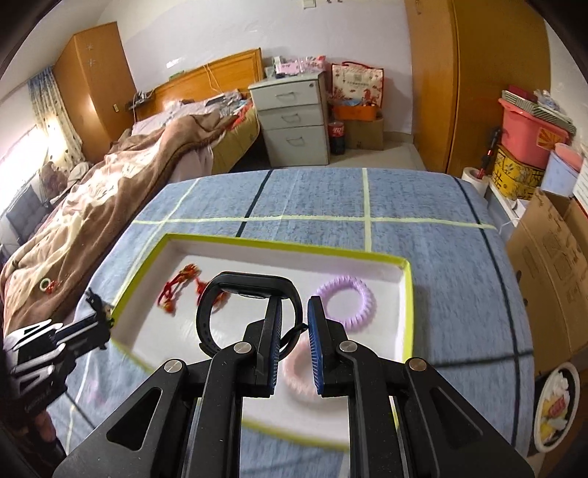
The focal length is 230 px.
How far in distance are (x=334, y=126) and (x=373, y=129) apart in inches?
10.96

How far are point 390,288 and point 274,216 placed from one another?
16.8cm

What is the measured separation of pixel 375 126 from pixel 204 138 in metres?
1.07

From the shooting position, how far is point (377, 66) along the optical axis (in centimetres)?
109.5

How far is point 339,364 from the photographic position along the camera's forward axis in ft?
0.24

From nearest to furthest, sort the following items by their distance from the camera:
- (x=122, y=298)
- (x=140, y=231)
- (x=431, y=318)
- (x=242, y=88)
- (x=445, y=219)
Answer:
(x=431, y=318) < (x=122, y=298) < (x=445, y=219) < (x=140, y=231) < (x=242, y=88)

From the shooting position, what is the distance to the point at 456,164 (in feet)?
2.49

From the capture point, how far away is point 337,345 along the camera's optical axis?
8.0 cm

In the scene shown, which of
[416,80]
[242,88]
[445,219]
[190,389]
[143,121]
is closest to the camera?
[190,389]

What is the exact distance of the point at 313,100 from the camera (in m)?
1.03

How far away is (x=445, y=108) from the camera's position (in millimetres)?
663

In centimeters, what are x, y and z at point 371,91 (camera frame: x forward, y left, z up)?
(113.5, -50.6, 100.0)

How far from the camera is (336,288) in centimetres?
19.6

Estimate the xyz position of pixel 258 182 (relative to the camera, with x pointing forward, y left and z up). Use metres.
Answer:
(0.349, 0.055, 0.102)

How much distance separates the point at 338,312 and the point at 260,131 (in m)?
1.32

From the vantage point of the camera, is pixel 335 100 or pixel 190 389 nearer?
pixel 190 389

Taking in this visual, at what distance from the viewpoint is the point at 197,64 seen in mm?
1292

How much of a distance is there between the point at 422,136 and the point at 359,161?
1.478 feet

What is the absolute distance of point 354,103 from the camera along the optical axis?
1.22 meters

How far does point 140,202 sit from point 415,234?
2.362ft

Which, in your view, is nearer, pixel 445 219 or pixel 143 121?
pixel 445 219

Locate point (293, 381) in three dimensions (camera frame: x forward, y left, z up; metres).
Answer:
(0.149, -0.001, -0.101)

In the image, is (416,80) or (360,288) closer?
(360,288)
